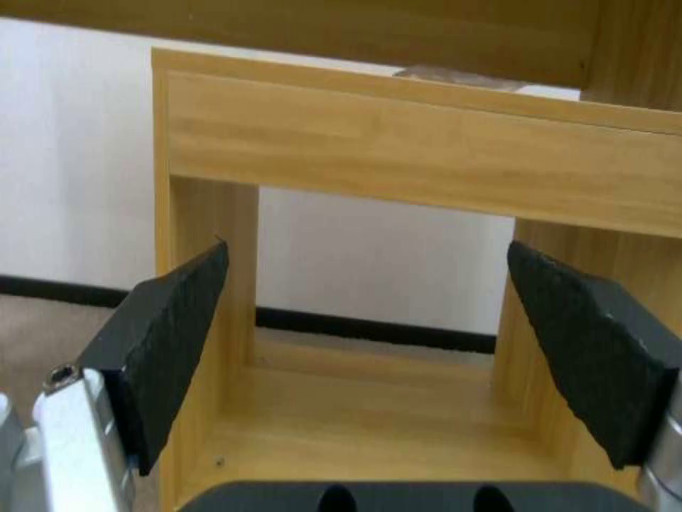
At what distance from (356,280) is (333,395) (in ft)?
1.47

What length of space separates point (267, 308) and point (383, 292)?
0.36m

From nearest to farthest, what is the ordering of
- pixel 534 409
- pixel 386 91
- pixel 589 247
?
pixel 386 91 < pixel 589 247 < pixel 534 409

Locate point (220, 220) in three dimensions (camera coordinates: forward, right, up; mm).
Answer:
(517, -183, 39)

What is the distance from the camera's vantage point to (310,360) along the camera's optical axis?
73.2cm

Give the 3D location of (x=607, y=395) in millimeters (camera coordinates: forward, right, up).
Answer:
(82, 63, -25)

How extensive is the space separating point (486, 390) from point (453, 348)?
0.37 m

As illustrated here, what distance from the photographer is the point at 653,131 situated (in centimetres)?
33.1

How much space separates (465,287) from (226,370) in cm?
74.6

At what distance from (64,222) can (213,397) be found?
86.9 centimetres

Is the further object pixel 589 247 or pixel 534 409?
pixel 534 409

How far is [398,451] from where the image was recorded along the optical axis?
544 millimetres

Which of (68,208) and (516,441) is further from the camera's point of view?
(68,208)

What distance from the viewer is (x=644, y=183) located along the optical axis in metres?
0.34

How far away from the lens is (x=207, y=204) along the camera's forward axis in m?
0.46

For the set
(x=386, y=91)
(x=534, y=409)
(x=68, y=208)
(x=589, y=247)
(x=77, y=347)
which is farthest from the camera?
(x=68, y=208)

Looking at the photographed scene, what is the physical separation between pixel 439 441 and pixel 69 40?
1.21 m

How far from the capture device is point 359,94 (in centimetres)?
33.2

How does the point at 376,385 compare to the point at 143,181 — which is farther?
the point at 143,181

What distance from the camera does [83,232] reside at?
105.6 cm

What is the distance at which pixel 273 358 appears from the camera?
721 mm

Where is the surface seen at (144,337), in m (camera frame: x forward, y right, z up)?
(0.079, -0.045, -0.014)

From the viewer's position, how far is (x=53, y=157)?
101.9 cm
